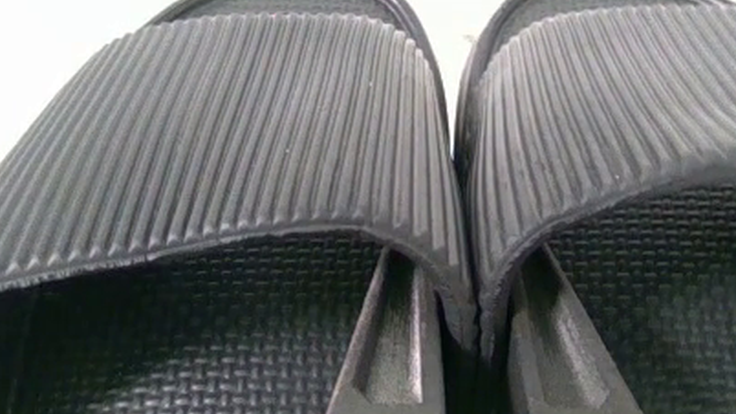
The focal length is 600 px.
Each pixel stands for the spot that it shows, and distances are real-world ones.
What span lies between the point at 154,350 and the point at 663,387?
0.09 meters

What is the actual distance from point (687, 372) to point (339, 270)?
0.215ft

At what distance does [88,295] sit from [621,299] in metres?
0.10

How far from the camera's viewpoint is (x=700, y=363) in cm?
10.1

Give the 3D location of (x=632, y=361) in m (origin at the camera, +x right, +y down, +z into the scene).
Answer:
(0.047, 0.028, 0.102)

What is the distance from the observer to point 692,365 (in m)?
0.10

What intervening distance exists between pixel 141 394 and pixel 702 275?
104mm

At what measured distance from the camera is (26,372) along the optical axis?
0.343 feet

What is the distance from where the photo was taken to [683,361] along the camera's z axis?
101mm

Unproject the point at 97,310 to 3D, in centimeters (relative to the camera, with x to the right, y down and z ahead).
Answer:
(-4.8, 1.9, 11.1)

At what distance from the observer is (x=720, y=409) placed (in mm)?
96

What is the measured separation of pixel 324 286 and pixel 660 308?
0.205 ft

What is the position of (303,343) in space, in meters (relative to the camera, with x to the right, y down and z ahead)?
(-0.011, 0.025, 0.107)

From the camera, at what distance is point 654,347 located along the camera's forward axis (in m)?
0.10

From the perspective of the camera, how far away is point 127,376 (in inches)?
4.13

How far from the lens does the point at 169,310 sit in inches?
4.37

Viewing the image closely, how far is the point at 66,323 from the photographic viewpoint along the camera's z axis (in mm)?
109
